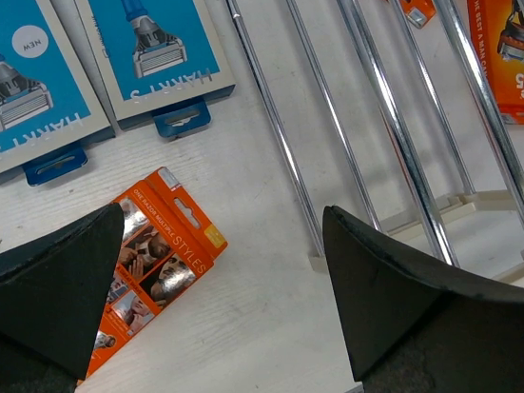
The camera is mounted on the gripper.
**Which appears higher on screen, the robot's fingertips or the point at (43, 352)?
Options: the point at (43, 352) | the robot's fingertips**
the robot's fingertips

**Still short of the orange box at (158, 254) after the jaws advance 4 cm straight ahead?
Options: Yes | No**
Yes

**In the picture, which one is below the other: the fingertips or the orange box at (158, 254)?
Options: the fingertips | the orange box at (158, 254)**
the orange box at (158, 254)

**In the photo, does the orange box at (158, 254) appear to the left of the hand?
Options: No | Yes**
Yes

